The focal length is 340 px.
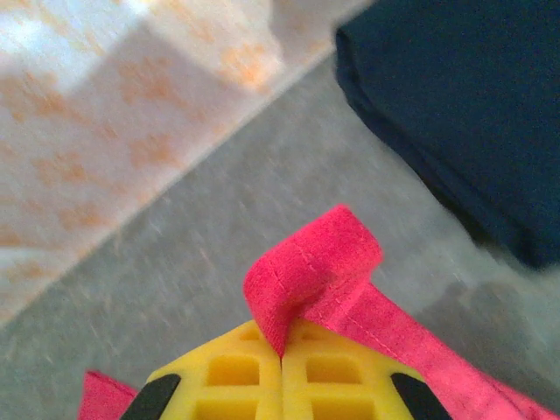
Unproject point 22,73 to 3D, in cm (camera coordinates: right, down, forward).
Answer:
(-21.2, -10.9, 27.5)

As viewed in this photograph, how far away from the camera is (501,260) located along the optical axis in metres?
0.23

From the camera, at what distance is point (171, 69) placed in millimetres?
322

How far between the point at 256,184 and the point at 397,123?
0.17 meters

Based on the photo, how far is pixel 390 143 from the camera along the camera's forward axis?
0.852 ft

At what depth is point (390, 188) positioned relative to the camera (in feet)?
0.92

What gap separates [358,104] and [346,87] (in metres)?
0.02

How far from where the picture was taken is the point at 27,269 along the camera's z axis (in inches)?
19.01

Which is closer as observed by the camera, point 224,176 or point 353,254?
point 353,254

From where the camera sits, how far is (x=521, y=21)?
207 millimetres

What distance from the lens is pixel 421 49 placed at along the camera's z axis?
0.736ft

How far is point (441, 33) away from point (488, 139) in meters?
0.08

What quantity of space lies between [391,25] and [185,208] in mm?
280

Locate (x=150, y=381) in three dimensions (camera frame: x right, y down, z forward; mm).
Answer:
(-24, 32, 62)

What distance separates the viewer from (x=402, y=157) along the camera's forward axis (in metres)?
0.26

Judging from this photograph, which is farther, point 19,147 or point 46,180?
point 46,180

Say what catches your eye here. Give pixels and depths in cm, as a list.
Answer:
- dark navy folded t-shirt (464, 105): 20.7 cm

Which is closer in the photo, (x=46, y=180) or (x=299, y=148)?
(x=299, y=148)
